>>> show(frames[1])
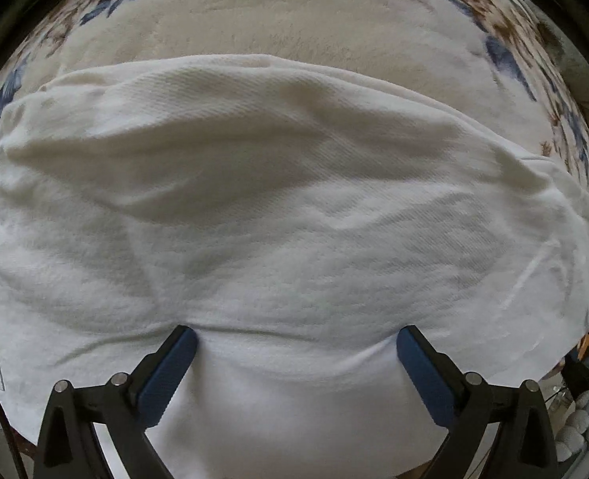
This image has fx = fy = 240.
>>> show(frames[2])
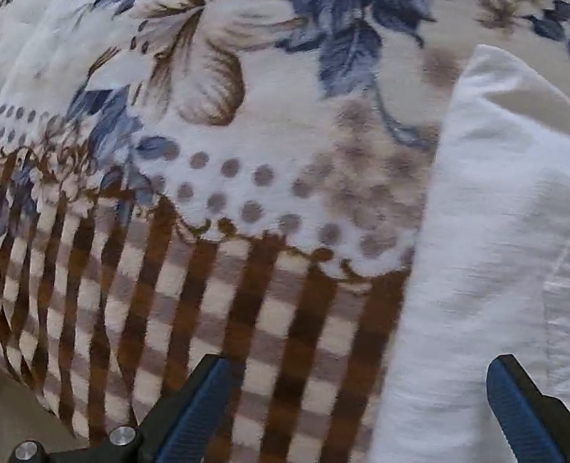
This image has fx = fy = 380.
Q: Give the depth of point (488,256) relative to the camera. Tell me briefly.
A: Roughly 12.4 centimetres.
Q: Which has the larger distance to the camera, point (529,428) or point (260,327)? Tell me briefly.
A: Point (260,327), by depth.
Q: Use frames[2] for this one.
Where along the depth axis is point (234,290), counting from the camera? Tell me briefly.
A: Somewhere near 17.4 centimetres.
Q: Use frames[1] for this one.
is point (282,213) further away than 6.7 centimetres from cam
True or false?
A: True.
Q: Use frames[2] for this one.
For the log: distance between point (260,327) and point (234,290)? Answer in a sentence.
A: They're about 2.1 centimetres apart.
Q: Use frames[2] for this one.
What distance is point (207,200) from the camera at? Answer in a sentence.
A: Point (207,200) sits about 18.5 centimetres away.
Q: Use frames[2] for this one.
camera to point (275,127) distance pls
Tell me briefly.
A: Somewhere near 18.3 centimetres.
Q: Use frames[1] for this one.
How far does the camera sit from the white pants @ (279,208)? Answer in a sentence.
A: The camera is 9.0 centimetres from the white pants @ (279,208).
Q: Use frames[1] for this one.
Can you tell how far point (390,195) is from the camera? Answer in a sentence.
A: It's roughly 9.0 centimetres from the lens.
